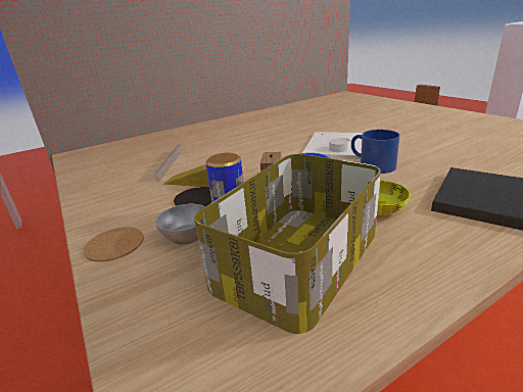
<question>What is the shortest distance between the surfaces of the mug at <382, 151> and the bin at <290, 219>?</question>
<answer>about 23 cm</answer>
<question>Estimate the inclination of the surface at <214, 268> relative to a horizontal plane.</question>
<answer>about 90°</answer>
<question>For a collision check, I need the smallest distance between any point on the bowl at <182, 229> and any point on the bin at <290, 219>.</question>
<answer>about 7 cm</answer>
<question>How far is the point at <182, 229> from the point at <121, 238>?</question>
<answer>about 11 cm</answer>
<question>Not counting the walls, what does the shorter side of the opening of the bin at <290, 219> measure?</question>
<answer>about 17 cm</answer>
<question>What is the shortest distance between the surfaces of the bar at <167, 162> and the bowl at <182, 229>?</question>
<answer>about 24 cm</answer>
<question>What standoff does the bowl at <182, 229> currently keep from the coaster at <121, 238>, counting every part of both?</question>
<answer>about 4 cm</answer>
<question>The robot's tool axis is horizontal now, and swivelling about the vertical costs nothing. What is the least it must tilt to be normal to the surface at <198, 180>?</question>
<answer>about 0°</answer>
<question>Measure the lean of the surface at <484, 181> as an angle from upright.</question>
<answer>about 90°</answer>
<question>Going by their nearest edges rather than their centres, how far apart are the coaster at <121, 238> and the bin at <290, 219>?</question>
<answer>about 17 cm</answer>
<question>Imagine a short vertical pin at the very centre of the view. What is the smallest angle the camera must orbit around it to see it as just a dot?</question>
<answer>about 63°</answer>
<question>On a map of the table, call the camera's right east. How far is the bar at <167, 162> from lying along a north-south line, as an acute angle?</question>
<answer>about 5°</answer>
